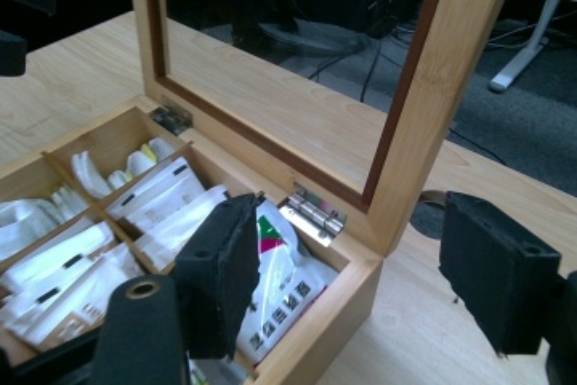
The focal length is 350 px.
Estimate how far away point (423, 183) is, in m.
0.159
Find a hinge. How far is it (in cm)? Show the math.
Position in the image: (170, 116)
Edge pixels: (165, 128), (180, 106)
Size in pixels = sqrt((180 - 165)^2 + (128 - 106)^2) = 27 px
Actual size: about 2.0 cm
Depth = focal length * actual size / size in pixels = 350 * 2.0 / 27 = 25.9 cm
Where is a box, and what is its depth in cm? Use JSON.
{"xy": [250, 151], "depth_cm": 21.6}
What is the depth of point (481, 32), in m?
0.117
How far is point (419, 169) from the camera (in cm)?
14.9
